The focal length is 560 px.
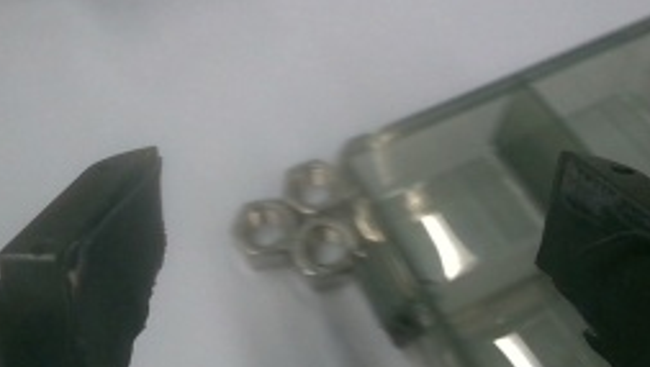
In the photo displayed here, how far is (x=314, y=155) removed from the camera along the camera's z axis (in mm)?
213

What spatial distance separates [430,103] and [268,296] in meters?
0.099

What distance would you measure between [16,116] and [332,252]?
0.484 feet

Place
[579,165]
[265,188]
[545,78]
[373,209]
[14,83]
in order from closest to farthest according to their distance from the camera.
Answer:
[579,165]
[373,209]
[545,78]
[265,188]
[14,83]

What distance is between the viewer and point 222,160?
0.699 feet

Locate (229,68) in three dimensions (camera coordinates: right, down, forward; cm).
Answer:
(-4.1, -5.0, 23.6)

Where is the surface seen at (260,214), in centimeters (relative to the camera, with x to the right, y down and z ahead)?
(-2.2, 1.1, 19.3)

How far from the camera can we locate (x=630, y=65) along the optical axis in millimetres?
208

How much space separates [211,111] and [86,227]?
0.523ft

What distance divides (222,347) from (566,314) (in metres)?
0.109

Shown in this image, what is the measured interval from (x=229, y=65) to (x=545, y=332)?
15.7cm

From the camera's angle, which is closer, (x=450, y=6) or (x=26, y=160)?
(x=26, y=160)

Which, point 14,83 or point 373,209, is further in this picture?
point 14,83

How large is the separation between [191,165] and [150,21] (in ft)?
0.275

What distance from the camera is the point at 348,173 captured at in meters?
0.167

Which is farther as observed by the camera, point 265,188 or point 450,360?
point 265,188

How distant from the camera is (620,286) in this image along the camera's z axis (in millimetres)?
84

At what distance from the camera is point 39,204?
20.6 centimetres

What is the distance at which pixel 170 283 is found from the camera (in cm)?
18.9

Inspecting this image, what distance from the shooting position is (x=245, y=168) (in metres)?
0.211

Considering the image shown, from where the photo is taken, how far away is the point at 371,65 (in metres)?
0.235

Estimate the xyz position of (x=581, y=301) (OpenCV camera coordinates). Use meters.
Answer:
(0.041, 0.019, 0.093)

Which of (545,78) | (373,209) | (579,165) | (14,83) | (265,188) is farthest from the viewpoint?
(14,83)
